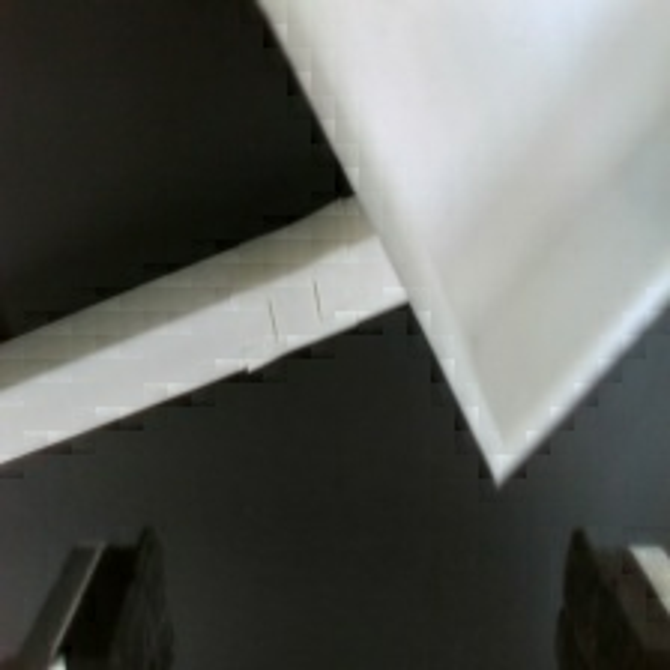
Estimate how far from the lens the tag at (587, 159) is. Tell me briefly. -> There isn't a tag in this view.
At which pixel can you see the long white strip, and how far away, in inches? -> (180, 336), 8.0 in
